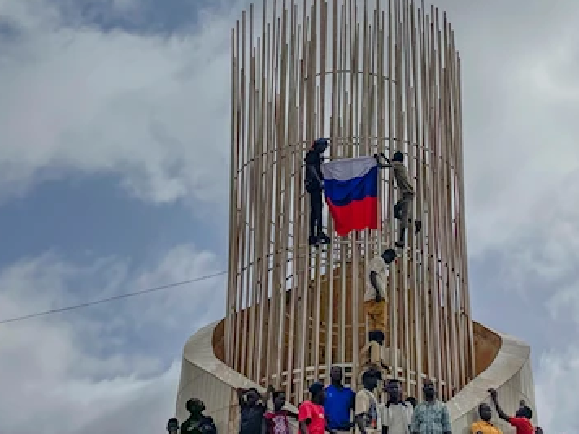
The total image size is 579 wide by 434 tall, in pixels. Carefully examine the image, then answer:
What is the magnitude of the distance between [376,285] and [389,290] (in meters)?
0.75

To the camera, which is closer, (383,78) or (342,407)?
(342,407)

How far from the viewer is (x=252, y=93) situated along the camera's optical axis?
2048 centimetres

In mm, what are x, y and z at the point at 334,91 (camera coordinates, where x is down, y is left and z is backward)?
(-1845, -658, -19868)

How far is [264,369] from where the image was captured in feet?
60.6

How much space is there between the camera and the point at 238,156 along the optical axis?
66.9ft

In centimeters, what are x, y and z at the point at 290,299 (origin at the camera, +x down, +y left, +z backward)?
(117, -1, -1904)

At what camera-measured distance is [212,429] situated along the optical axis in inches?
669

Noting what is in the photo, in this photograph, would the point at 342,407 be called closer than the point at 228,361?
Yes

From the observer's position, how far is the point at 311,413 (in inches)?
626

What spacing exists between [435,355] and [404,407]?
2779 mm

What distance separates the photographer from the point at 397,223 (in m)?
19.1

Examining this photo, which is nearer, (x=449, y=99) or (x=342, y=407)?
(x=342, y=407)

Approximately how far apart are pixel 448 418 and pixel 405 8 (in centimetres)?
747

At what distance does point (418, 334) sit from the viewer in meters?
18.3

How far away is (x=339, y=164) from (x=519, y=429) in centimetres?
455

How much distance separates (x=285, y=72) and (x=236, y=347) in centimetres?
421

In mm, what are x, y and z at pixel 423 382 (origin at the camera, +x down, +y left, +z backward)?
(2234, -1805, -18103)

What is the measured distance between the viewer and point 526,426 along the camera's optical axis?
1674 cm

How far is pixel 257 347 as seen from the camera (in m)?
18.5

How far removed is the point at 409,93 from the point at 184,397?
5573 millimetres
